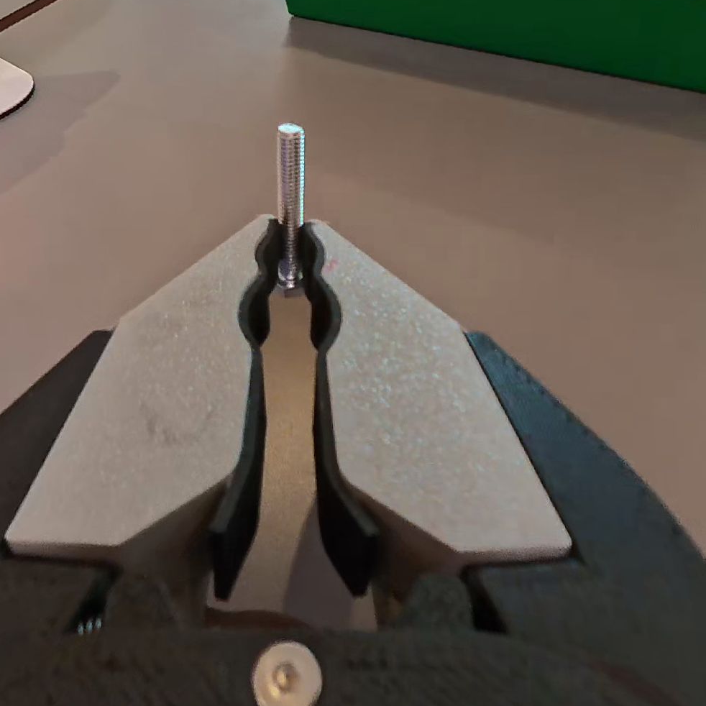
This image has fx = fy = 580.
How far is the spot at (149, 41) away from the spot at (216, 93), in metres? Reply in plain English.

The distance from the spot at (149, 41) to the spot at (216, 93) is 0.095 metres.

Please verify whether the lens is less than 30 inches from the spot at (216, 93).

Yes.

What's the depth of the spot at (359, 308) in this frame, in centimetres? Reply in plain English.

Relative to the camera, the spot at (359, 308) sits at a depth of 10.2 centimetres.

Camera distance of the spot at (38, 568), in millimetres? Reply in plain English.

The z-distance from the camera to the spot at (38, 568) is 63 millimetres.

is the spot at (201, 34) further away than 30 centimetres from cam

Yes.

